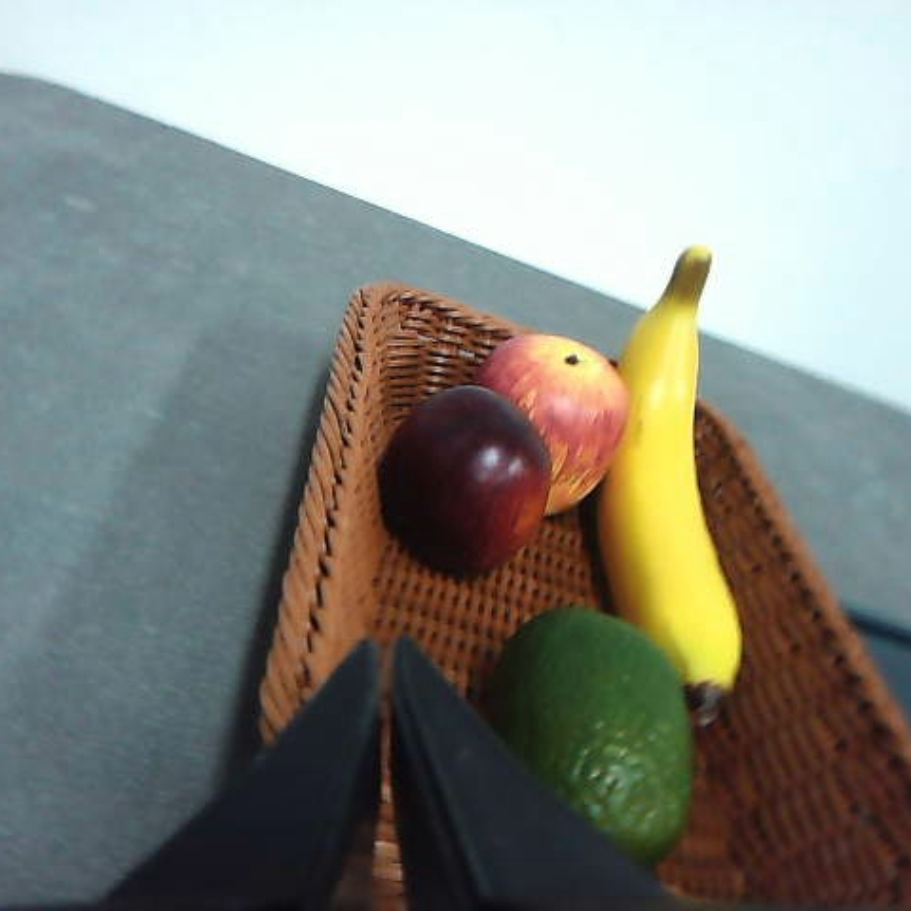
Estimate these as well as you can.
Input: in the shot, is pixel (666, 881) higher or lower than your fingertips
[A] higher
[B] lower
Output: [B]
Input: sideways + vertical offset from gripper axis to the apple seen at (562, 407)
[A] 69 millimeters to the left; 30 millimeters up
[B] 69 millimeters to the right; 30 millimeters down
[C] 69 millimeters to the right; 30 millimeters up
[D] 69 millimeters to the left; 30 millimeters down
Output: [B]
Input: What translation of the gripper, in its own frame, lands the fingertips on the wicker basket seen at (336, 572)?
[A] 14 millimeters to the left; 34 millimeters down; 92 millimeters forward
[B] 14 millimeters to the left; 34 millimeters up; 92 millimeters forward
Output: [A]
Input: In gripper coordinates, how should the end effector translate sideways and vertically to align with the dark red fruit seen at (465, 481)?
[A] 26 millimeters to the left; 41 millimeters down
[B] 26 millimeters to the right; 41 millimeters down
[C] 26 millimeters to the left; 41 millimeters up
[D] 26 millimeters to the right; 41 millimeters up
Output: [B]
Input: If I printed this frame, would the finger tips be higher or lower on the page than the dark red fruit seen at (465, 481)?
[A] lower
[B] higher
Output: [A]
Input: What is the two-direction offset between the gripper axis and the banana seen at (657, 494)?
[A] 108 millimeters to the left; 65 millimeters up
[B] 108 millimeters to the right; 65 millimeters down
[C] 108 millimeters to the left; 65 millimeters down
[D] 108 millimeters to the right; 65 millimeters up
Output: [B]
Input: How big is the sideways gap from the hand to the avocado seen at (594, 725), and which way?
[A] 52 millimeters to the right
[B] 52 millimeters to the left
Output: [A]
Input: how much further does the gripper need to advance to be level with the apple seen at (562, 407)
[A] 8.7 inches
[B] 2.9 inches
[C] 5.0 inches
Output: [A]
